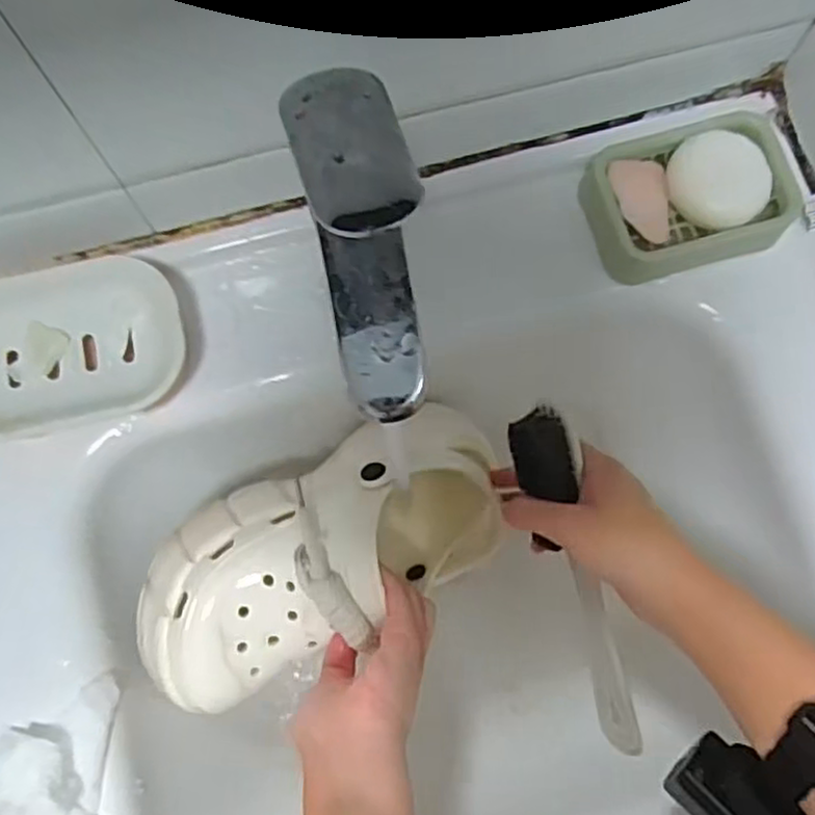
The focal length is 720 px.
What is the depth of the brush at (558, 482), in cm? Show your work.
Edges: (537, 405), (612, 746)
Physical span parallel to the image plane ≈ 20.6 cm
Span in the image = sqrt((612 - 537)^2 + (746 - 405)^2) = 349 px
Distance from the camera = focal length * physical span / span in the image = 720 * 20.6 / 349 = 42.5 cm
